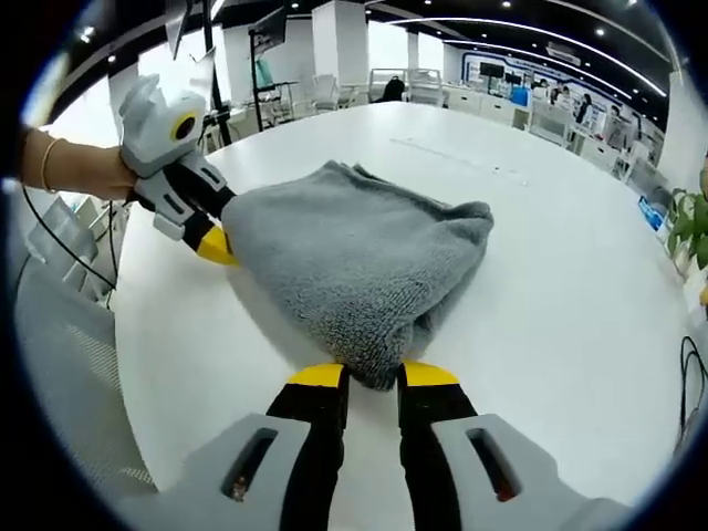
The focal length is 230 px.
Question: Tell me how far into the scene the spot at pixel 315,198 sits, measured from the camera.
Answer: 201mm

Question: How far away from the viewer does the spot at pixel 367,279 sit?
Answer: 130mm

Question: The spot at pixel 215,117 vs the spot at pixel 358,66: is the first one farther from the camera?
Answer: Nope

Question: The spot at pixel 353,246 — depth?
Answer: 157mm

Question: Estimate how far from the lens the spot at pixel 447,278 is.
Answer: 137mm

Question: Let me know the depth of the spot at pixel 210,399.
Answer: 116mm

